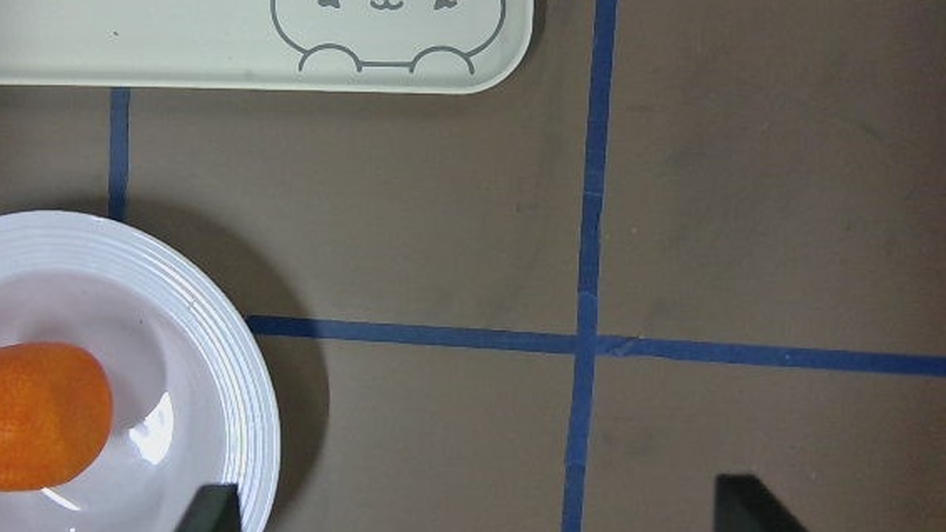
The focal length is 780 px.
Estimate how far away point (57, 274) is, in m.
0.387
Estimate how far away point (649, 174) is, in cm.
38.6
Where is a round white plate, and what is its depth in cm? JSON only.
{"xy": [57, 276], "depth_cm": 38.8}
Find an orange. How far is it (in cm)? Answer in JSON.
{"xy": [24, 409], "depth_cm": 35.0}
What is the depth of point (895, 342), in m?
0.386
